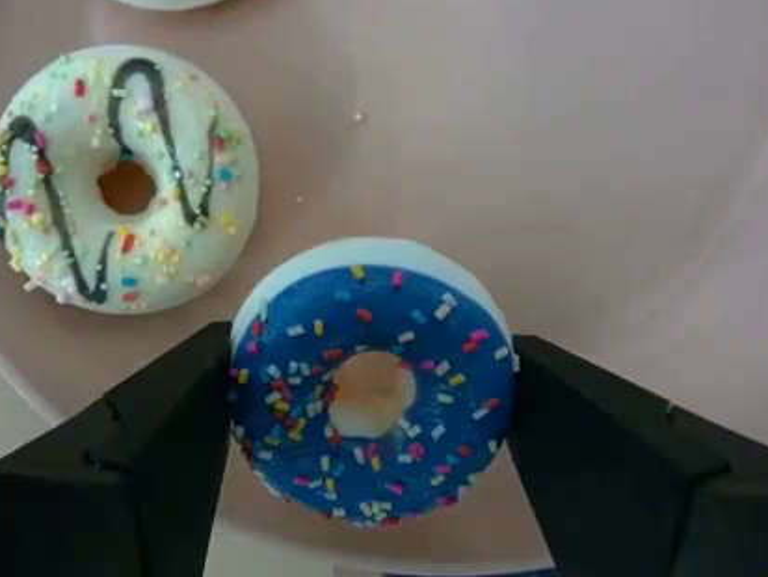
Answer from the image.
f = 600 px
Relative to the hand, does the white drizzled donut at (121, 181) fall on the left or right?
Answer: left
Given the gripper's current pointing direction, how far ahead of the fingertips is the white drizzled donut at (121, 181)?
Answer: ~0.010 m
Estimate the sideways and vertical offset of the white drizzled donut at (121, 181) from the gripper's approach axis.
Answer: left by 0.046 m, up by 0.029 m
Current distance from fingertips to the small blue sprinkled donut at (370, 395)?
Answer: ~0.015 m
